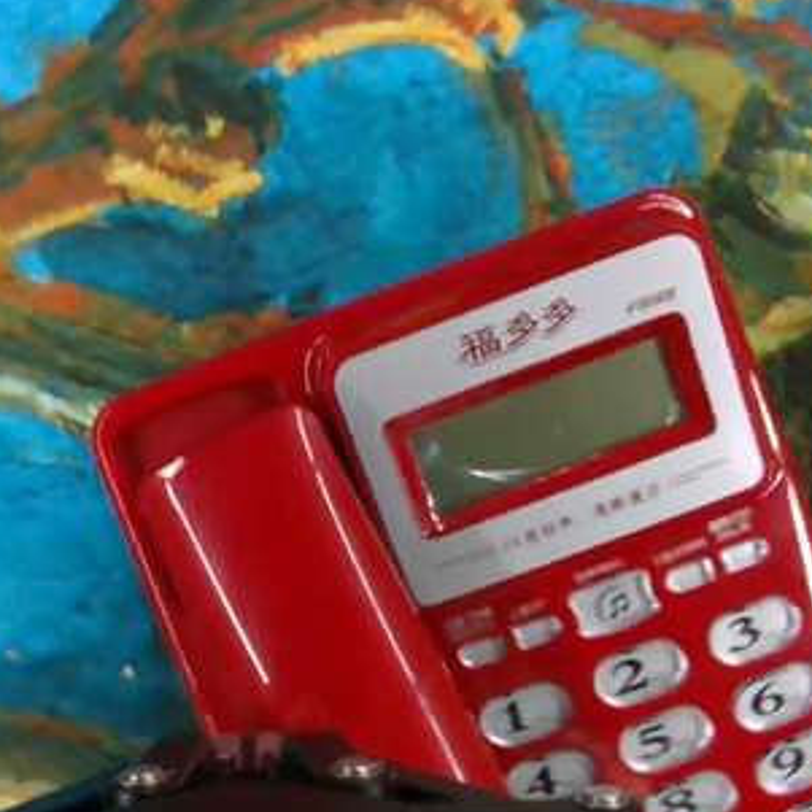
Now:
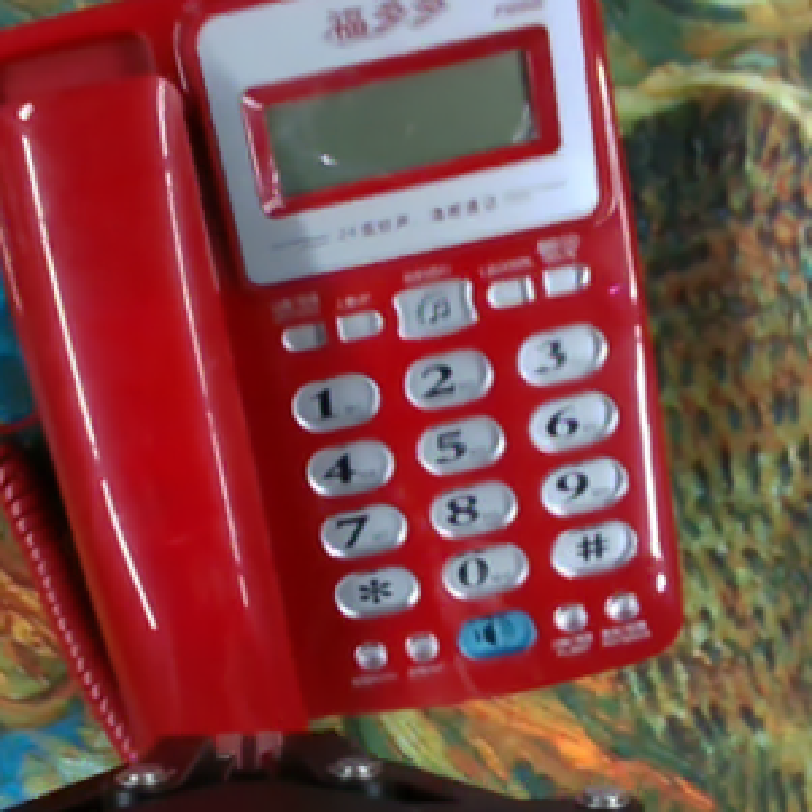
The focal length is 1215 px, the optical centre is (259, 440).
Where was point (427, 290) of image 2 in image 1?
[602, 586]
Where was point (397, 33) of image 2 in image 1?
[531, 344]
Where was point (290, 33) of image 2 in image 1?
[425, 362]
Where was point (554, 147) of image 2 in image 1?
[709, 426]
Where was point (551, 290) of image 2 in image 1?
[731, 567]
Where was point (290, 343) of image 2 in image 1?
[468, 660]
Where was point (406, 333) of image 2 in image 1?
[587, 632]
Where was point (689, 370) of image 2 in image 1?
out of view
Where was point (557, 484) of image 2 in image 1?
[772, 762]
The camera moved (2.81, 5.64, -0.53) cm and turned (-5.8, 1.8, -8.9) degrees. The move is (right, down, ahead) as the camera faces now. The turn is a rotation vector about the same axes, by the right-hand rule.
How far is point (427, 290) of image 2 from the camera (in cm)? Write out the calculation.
In image 1: (602, 586)
Lens distortion: small
Corrected for the turn = (602, 586) rotated by (5.8, -1.8, 8.9) degrees = (542, 509)
Shift in y = 509 − 290 = 219 px
Pixels from centre = 509 − 440 = 69 px
Depth = (focal length × move down − pixels from centre × move ahead) ÷ shift = (1215 × 5.64 − 69 × (-0.53)) ÷ 219 = (6852.6 − (-36.57)) ÷ 219 = 6889.17 ÷ 219 = 31.5 cm
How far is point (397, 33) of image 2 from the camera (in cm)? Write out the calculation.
In image 1: (531, 344)
Lens distortion: small
Corrected for the turn = (531, 344) rotated by (5.8, -1.8, 8.9) degrees = (515, 261)
Shift in y = 261 − 33 = 228 px
Pixels from centre = 261 − 440 = -179 px
Depth = (focal length × move down − pixels from centre × move ahead) ÷ shift = (1215 × 5.64 − (-179) × (-0.53)) ÷ 228 = (6852.6 − 94.87) ÷ 228 = 6757.73 ÷ 228 = 29.6 cm
